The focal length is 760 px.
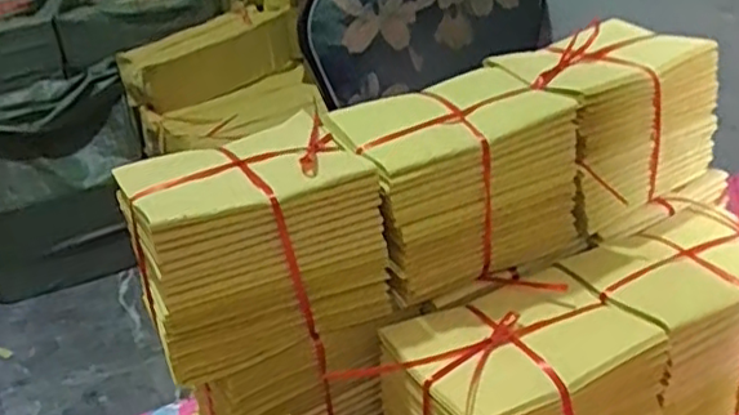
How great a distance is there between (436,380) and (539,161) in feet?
0.606

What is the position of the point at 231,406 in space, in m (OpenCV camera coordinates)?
(-0.099, 0.143, 0.537)

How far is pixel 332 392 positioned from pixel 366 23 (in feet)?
2.493

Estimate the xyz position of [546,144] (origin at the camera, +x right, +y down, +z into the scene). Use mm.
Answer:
(130, -46, 565)

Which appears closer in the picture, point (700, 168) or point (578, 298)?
point (578, 298)

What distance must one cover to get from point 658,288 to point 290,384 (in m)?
0.280

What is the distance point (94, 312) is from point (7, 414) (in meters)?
0.457

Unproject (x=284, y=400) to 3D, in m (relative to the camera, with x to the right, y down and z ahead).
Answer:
(-0.063, 0.142, 0.554)

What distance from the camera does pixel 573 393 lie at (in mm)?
491

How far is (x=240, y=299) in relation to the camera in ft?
1.656

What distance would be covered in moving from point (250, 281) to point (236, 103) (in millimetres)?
1647

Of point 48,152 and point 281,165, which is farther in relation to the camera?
point 48,152

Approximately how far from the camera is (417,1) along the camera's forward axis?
121.7cm

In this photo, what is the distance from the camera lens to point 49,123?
90.06 inches

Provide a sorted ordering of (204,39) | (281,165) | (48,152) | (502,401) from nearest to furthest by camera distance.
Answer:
(502,401) < (281,165) < (204,39) < (48,152)

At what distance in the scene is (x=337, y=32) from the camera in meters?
1.215

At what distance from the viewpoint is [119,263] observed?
233.3 centimetres

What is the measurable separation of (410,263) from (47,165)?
2.072 metres

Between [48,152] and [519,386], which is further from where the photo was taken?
[48,152]

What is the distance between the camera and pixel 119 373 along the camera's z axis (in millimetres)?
1930

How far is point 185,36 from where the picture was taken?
6.757 ft

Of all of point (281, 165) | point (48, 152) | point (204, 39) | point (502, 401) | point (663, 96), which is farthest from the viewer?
point (48, 152)

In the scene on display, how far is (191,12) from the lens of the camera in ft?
7.650
